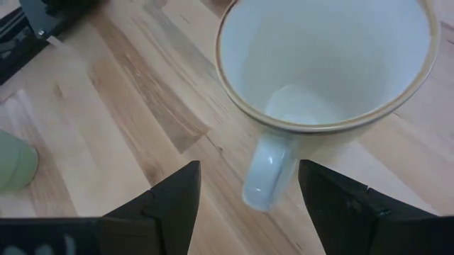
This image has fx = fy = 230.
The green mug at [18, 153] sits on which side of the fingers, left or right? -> left
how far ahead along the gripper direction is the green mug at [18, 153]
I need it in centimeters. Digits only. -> 13.6
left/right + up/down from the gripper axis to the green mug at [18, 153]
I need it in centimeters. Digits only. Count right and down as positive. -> (-24.8, 6.2)
